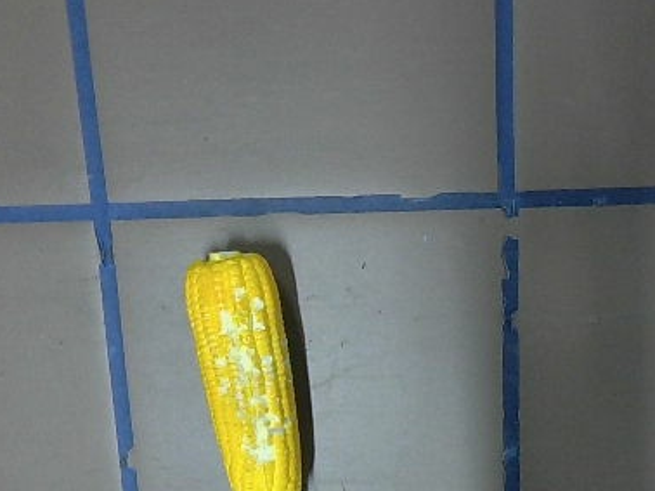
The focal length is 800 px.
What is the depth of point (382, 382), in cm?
49.3
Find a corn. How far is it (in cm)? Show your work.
Location: (233, 297)
Opposite edges: (210, 409), (293, 395)
Apparent size = sqrt((293 - 210)^2 + (409 - 395)^2) = 84 px
True size: about 4.8 cm
Depth = focal length * true size / apparent size = 800 * 4.8 / 84 = 45.7 cm
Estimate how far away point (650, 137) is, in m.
0.460
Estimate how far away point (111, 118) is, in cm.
46.0
